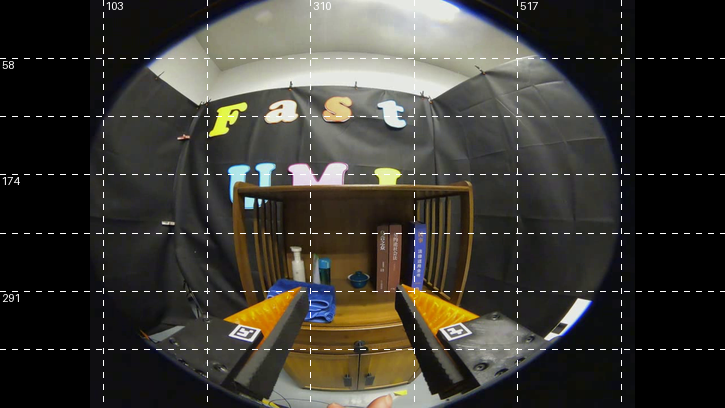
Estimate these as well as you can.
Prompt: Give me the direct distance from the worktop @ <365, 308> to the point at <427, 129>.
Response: My estimate is 1.331 metres.

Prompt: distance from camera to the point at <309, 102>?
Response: The camera is 1.049 metres from the point at <309, 102>.

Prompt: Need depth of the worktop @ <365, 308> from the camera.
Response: I'd say 0.454 metres.

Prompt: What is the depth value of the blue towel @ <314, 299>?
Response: About 0.404 metres from the camera.

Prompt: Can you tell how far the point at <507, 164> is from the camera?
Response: That's 0.736 metres.

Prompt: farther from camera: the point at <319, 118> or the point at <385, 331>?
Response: The point at <319, 118> is farther.

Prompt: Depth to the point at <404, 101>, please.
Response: 1.208 metres.

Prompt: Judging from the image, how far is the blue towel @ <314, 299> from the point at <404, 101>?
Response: They're about 1.504 metres apart.

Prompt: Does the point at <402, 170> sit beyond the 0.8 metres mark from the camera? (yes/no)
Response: Yes

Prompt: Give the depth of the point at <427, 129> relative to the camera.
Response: About 1.216 metres.

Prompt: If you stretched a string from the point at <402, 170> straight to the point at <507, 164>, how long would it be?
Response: Roughly 0.644 metres.

